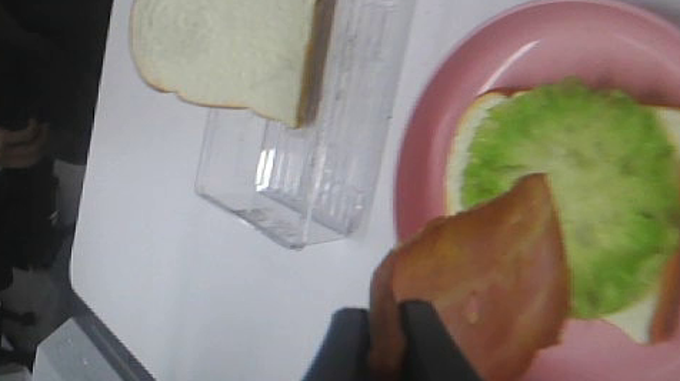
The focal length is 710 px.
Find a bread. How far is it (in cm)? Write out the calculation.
Pixel: (222, 37)
Opposite edges: (130, 28), (309, 55)
Span in the image = √((309 − 130)² + (55 − 28)²) = 181 px
Actual span ≈ 12.9 cm
Depth = focal length × actual span / span in the image = 710 × 12.9 / 181 = 50.6 cm
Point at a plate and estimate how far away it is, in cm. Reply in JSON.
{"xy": [593, 380], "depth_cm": 35.3}
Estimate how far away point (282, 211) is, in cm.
54.4
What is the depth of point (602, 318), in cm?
32.6
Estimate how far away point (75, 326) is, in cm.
135.9
